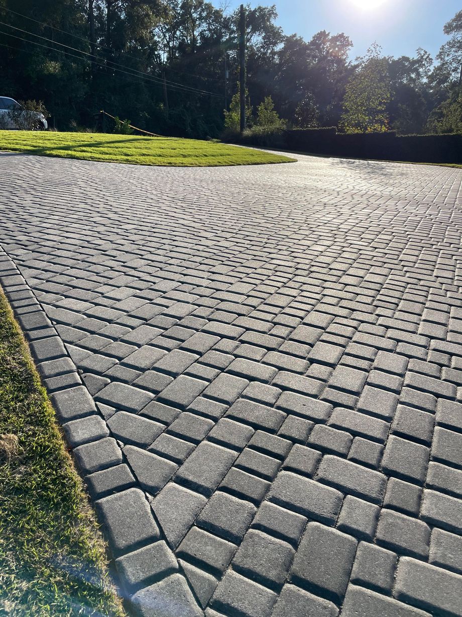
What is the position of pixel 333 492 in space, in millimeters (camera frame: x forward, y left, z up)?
(2113, -492, -883)

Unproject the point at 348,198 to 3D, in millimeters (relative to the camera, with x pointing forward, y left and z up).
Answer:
(10109, -2714, 2523)

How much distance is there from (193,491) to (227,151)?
1931cm

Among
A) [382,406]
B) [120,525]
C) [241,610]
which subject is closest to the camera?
[241,610]

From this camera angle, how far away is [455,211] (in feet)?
29.6

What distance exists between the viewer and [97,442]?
2.37m

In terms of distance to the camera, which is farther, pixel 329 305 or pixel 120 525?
pixel 329 305

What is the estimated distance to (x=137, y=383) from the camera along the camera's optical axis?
2.89 m

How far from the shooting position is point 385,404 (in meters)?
2.75

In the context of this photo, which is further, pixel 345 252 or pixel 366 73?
pixel 366 73

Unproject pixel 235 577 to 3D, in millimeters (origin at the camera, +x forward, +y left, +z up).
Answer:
(1721, -19, -1054)

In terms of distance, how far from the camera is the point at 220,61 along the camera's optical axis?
56750 mm

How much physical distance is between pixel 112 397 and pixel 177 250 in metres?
3.20

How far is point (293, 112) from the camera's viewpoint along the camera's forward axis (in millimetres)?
57656

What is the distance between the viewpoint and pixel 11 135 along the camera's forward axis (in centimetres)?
1730

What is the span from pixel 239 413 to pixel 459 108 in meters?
31.2

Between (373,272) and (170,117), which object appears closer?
(373,272)

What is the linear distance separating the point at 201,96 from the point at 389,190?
50531 mm

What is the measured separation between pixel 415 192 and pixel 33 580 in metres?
12.0

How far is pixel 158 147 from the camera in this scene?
1797cm

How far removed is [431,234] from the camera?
7.00 meters

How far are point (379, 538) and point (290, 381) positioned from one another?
1.18 meters

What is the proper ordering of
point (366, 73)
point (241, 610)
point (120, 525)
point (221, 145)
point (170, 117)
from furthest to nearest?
point (170, 117) → point (366, 73) → point (221, 145) → point (120, 525) → point (241, 610)
